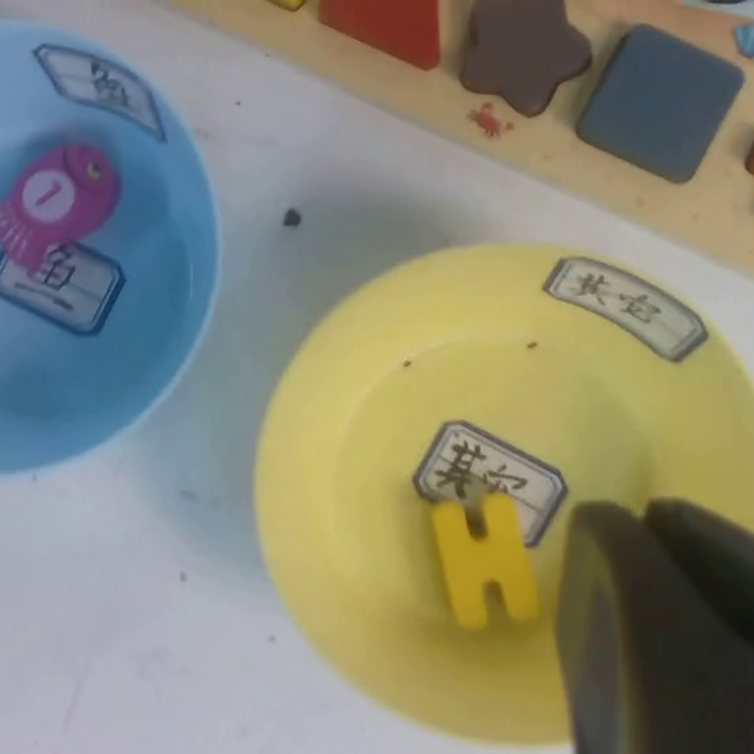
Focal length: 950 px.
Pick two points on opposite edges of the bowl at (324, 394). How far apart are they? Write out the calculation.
Real size ≈ 11.6 cm
Edge pixels: (322, 654), (681, 300)
Apparent size = √((681 - 322)² + (654 - 300)²) = 504 px
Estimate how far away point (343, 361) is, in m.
0.243
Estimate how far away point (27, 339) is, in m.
0.283
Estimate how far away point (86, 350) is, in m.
0.281
